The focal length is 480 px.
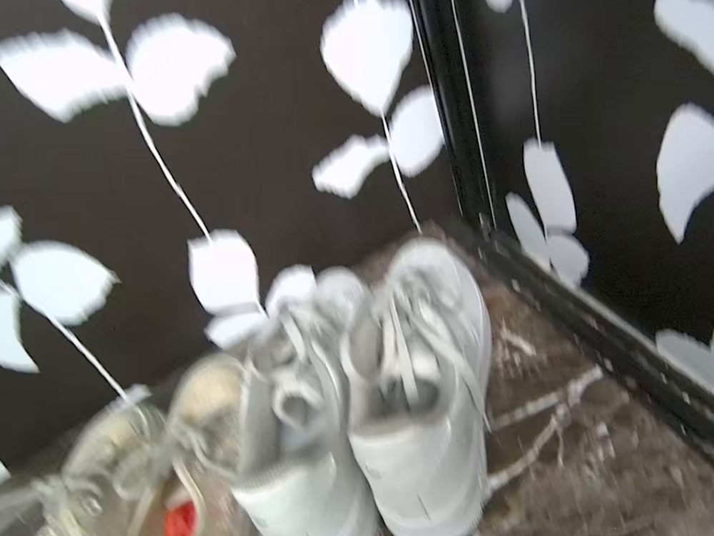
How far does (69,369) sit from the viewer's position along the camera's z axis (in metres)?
0.547

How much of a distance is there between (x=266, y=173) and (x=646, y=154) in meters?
0.358

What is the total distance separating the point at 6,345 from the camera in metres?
0.516

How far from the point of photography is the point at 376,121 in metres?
0.540

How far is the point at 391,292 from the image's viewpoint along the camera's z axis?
0.345 meters

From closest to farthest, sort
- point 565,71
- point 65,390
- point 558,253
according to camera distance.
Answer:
point 565,71 → point 558,253 → point 65,390

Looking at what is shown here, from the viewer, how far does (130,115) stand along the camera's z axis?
0.466m

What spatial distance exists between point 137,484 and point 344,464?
15.1 cm

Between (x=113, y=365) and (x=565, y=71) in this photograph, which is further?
(x=113, y=365)

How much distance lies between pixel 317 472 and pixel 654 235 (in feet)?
0.989

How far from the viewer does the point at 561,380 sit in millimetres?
369

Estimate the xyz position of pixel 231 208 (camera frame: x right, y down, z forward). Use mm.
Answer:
(-127, -55, 531)

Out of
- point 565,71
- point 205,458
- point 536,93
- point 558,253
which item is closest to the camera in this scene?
point 205,458

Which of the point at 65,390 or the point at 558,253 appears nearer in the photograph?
the point at 558,253

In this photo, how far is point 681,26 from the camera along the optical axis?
0.272 m

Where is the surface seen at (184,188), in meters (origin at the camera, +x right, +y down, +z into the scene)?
(-0.166, -0.070, 0.507)

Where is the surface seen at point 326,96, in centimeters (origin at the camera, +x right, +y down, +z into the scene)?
(-2.7, -15.9, 51.3)

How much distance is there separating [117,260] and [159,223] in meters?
0.054

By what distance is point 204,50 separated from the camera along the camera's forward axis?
0.463 meters

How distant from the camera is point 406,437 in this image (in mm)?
254

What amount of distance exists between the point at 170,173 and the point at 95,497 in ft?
0.903

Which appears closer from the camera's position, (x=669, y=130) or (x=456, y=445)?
(x=456, y=445)

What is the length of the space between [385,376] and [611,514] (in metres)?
0.171
